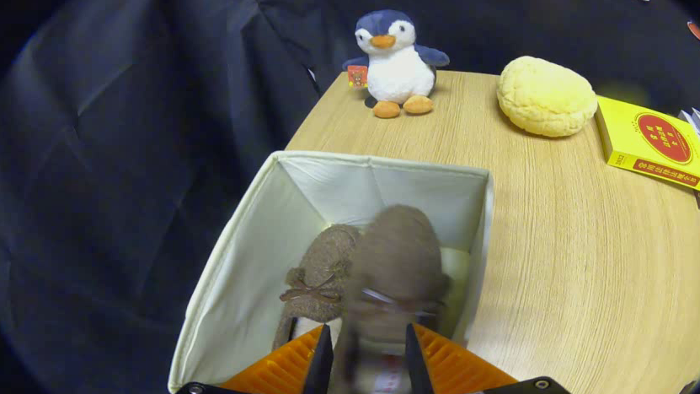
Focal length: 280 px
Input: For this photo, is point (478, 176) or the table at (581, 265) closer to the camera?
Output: point (478, 176)
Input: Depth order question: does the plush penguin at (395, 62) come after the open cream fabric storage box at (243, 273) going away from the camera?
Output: yes
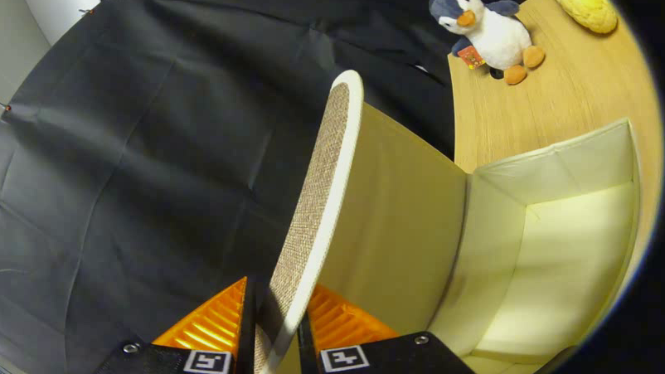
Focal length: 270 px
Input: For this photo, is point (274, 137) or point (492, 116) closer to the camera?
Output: point (492, 116)
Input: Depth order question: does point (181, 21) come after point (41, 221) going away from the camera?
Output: yes
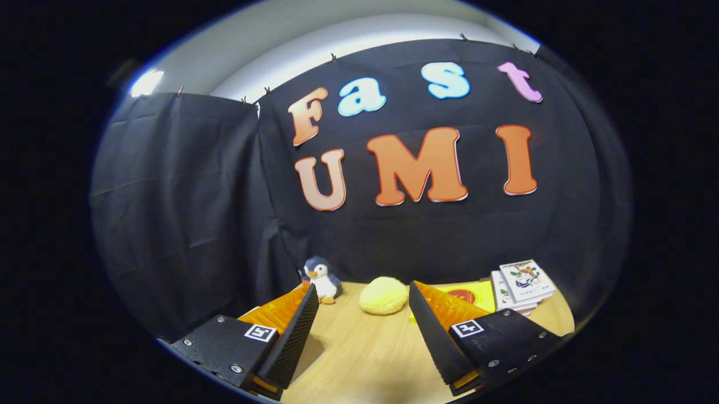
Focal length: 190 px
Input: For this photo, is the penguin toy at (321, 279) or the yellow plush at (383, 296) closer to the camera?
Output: the yellow plush
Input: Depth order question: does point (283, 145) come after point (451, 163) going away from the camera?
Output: yes
